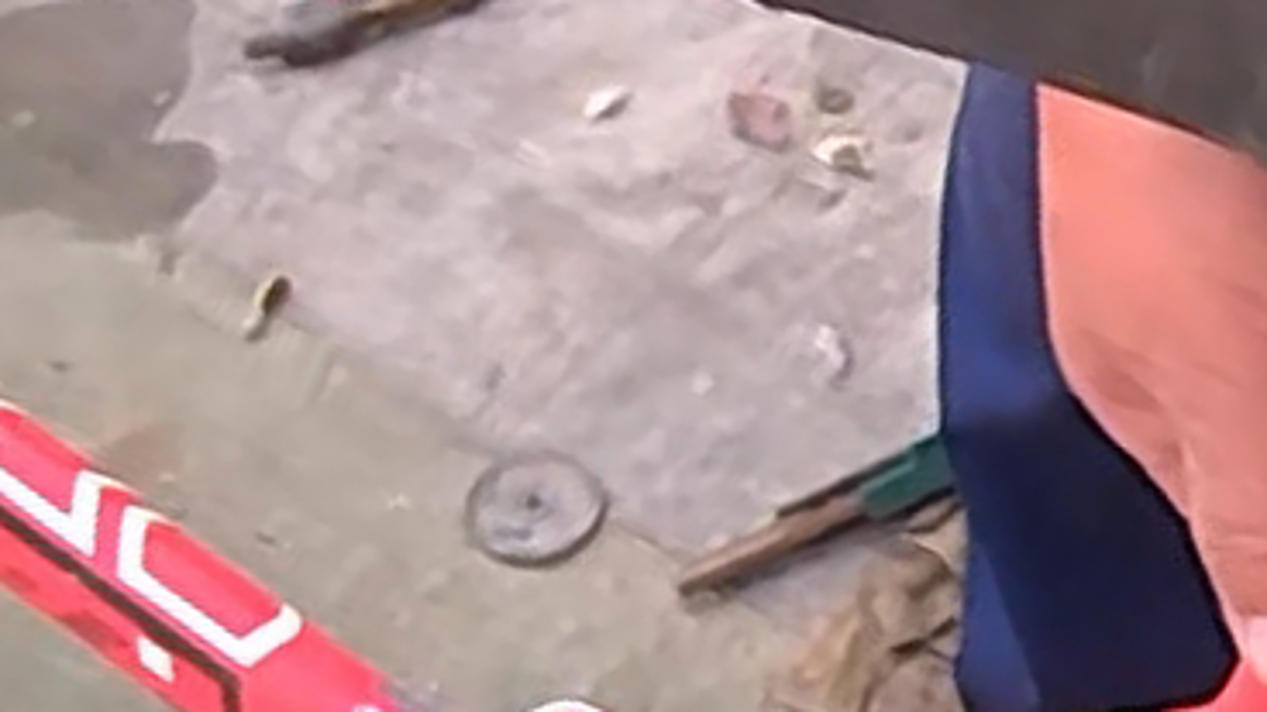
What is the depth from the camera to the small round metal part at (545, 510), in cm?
94.0
